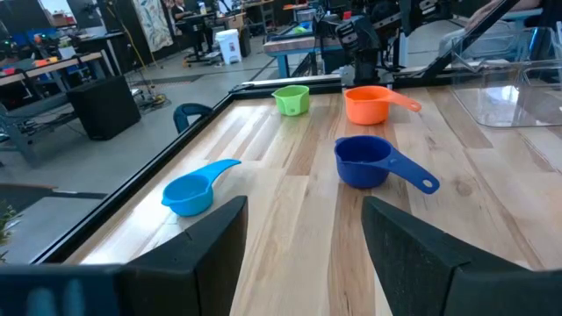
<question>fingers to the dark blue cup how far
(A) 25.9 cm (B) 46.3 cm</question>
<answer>A</answer>
